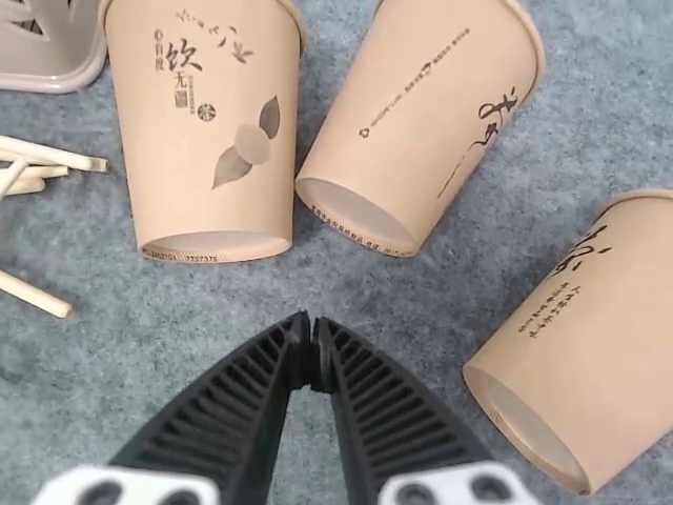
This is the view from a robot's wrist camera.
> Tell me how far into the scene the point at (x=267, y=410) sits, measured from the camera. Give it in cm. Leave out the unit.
9.8
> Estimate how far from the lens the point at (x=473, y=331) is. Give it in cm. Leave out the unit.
19.1
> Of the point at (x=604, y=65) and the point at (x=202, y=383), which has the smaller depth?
point at (x=202, y=383)
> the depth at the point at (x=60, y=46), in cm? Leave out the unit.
19.3
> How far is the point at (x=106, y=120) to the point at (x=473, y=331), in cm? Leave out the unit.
17.7
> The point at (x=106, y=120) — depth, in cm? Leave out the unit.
20.6
